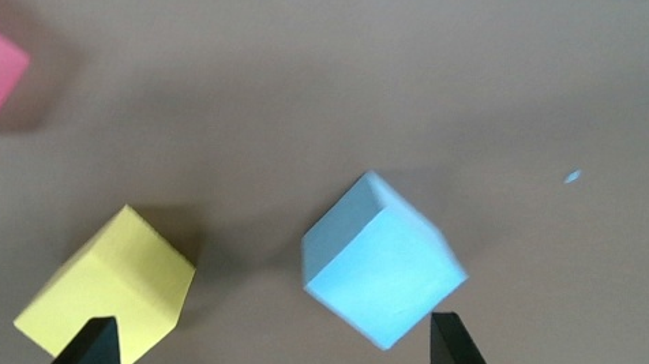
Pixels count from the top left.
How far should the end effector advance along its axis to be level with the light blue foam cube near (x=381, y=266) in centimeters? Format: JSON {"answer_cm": 10.6}
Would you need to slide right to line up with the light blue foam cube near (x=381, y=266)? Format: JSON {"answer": true}
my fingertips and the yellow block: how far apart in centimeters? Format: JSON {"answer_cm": 14.1}
